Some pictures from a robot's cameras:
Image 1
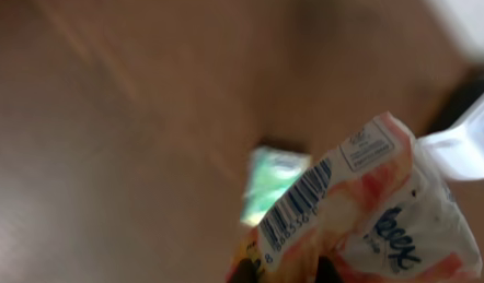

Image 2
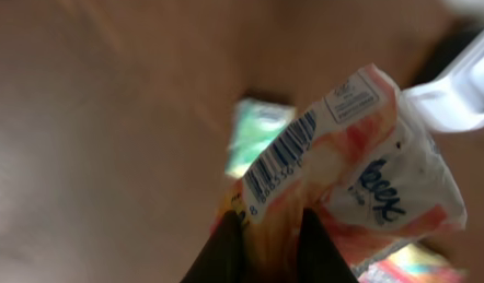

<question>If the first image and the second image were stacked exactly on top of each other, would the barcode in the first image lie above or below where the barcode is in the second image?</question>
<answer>below</answer>
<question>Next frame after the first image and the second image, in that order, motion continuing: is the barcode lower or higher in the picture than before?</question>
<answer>higher</answer>
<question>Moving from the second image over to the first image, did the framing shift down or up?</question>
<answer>up</answer>
